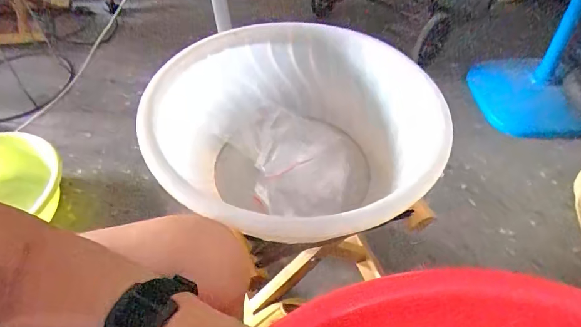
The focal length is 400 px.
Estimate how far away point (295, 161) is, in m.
0.548
